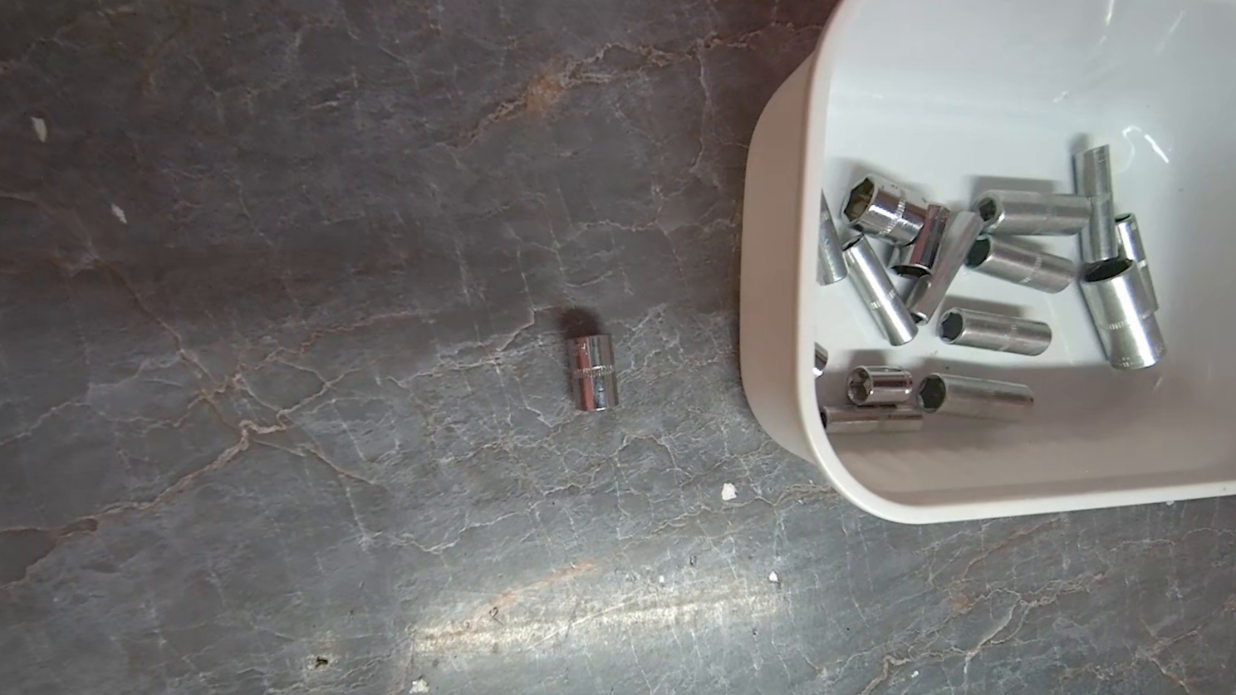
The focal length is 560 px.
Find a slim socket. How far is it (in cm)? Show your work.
Position in the image: (973, 329)
Edge pixels: (940, 323), (1051, 340)
Apparent span = sqrt((1051 - 940)^2 + (340 - 323)^2) = 112 px
Actual span ≈ 5.2 cm
Distance = focal length * actual span / apparent span = 560 * 5.2 / 112 = 26.0 cm
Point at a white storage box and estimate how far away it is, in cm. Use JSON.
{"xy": [995, 56], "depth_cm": 21.4}
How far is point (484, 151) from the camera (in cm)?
20.0
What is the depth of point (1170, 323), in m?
0.275
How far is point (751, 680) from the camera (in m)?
0.254
